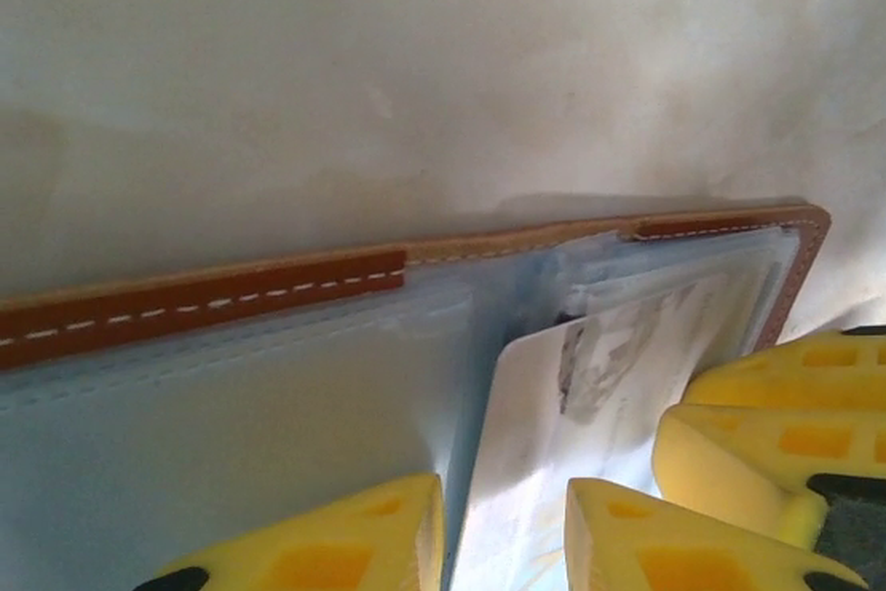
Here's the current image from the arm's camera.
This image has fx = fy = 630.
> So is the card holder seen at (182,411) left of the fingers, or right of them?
Pretty sure it's left.
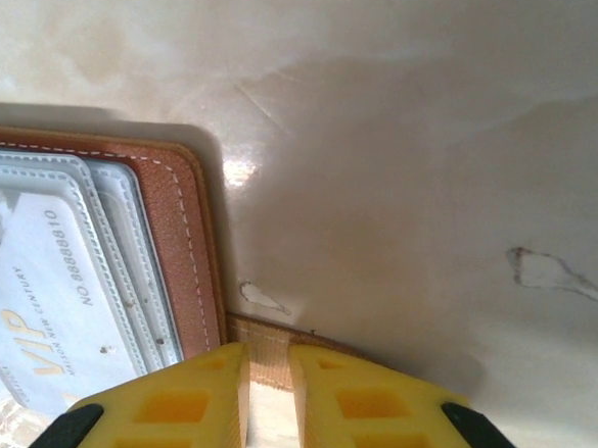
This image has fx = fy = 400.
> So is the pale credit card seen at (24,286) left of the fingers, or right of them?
Pretty sure it's left.
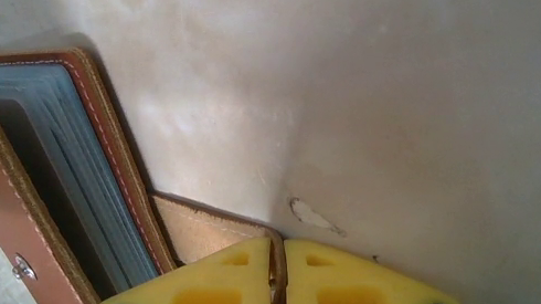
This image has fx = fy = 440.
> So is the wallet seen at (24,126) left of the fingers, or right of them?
Pretty sure it's left.
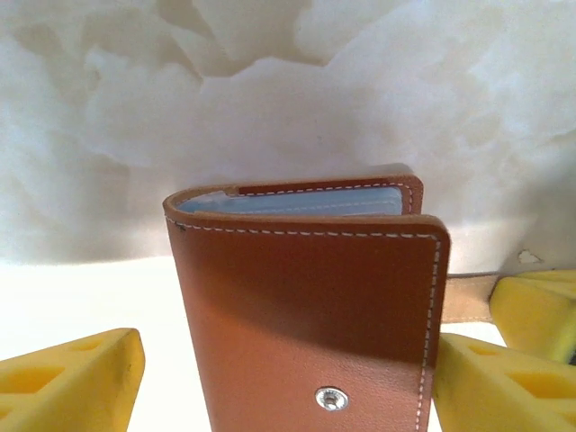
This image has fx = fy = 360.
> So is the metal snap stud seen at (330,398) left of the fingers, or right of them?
Pretty sure it's right.
